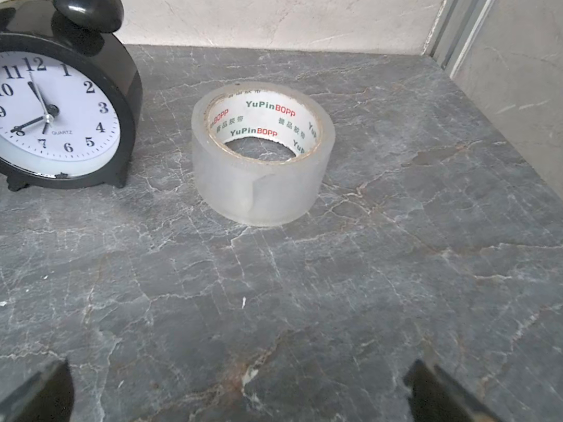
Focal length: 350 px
Question: Give the distance from the end effector fingertips to the black alarm clock at column 41, row 109. In mm, please. Format: JSON
Answer: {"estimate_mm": 191}

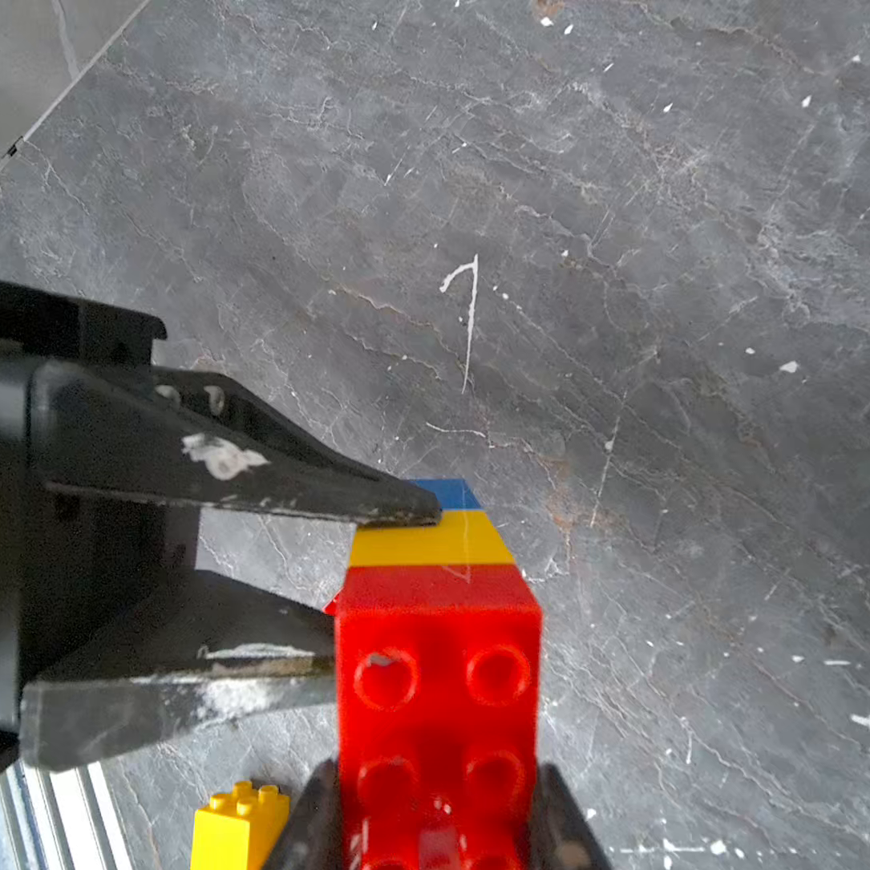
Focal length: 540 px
Question: Give the distance from the end effector fingertips to the long red brick at column 438, row 691. In mm, please. Format: JSON
Answer: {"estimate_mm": 27}

